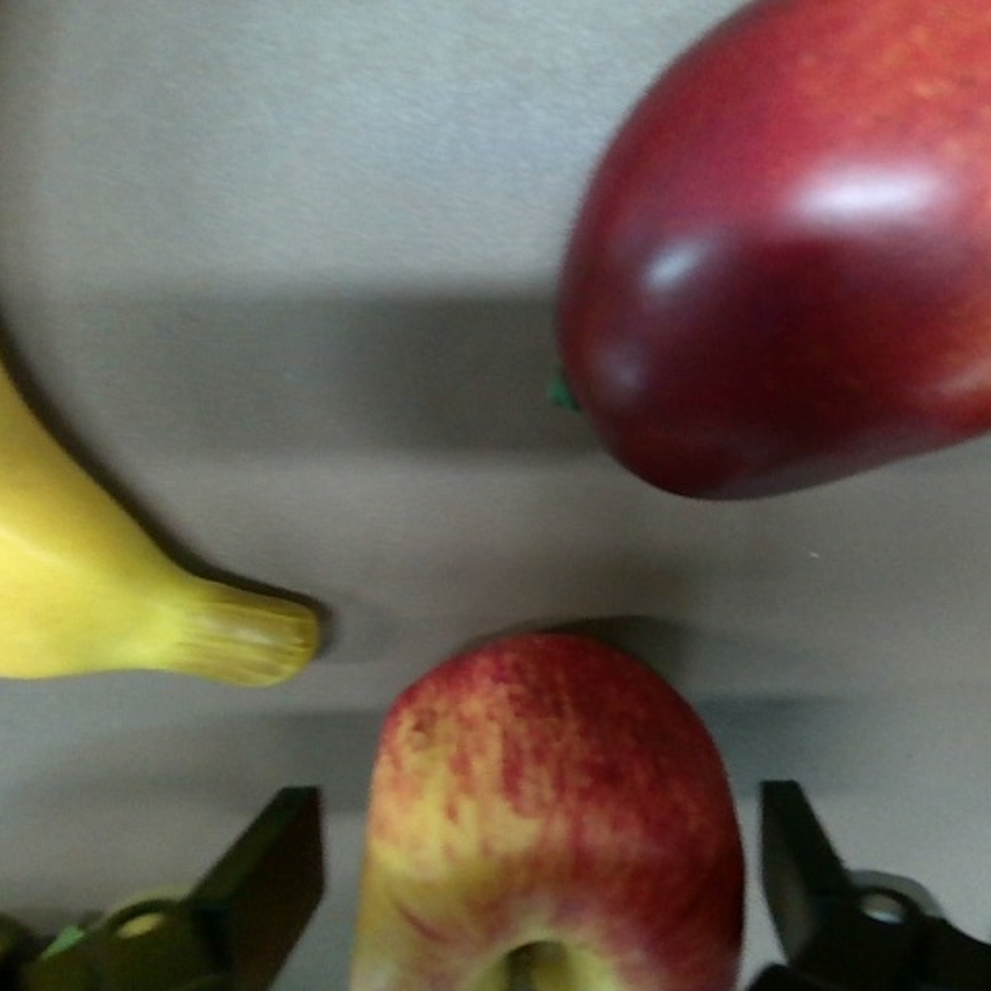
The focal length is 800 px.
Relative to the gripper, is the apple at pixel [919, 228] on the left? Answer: No.
